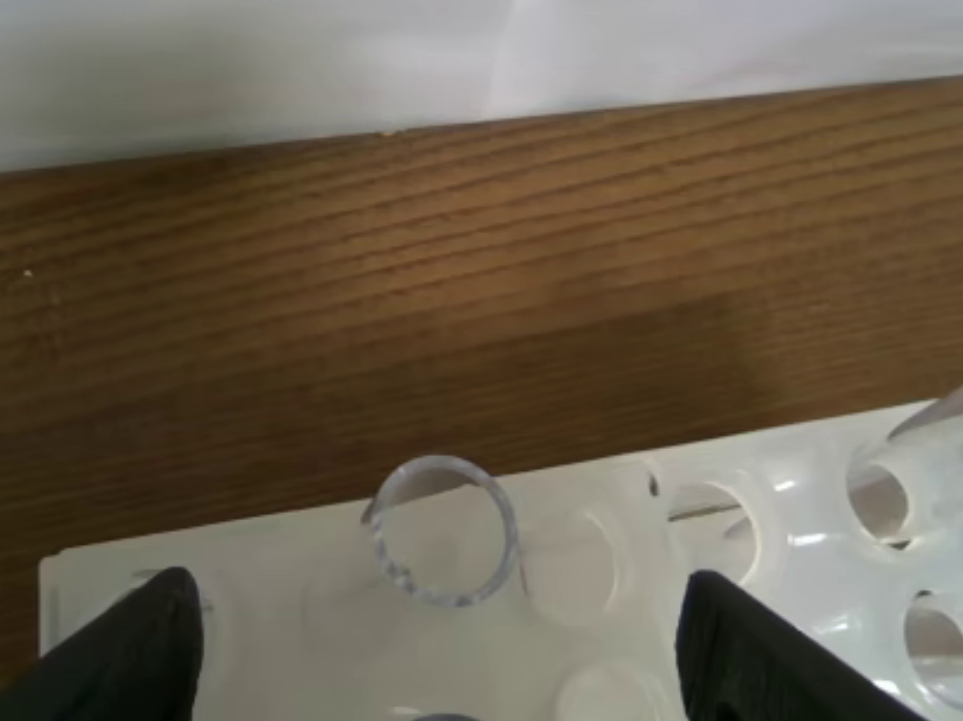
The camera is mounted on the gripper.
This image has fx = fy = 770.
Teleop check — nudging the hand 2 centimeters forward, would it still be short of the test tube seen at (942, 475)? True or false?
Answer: true
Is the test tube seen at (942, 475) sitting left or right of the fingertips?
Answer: Right for the test tube seen at (942, 475).
